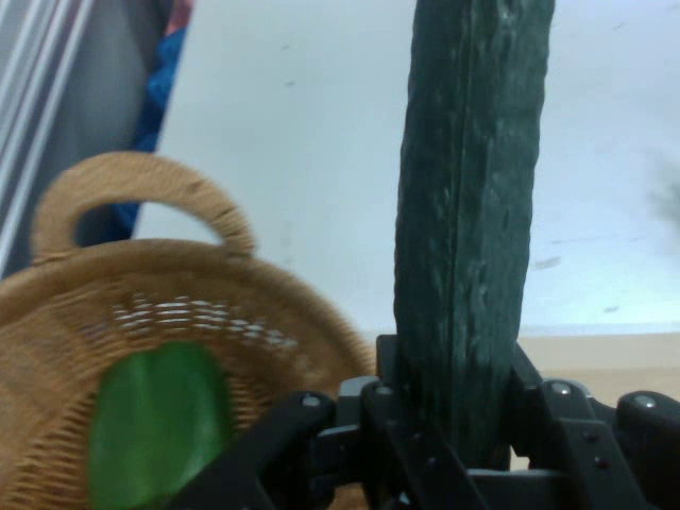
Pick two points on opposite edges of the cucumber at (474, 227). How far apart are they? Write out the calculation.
Real size ≈ 2.9 cm
Opposite edges: (396, 219), (529, 233)
Apparent size = √((529 − 396)² + (233 − 219)²) = 134 px
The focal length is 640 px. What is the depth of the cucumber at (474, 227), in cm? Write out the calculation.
Depth = focal length × real size / apparent size = 640 × 2.9 / 134 = 13.9 cm
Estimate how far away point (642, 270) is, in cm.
40.9
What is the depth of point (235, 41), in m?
0.566
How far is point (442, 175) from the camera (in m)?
0.136
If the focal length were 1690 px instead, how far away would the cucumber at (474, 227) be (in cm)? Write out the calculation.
Depth = focal length × real size / apparent size = 1690 × 2.9 / 134 = 36.6 cm
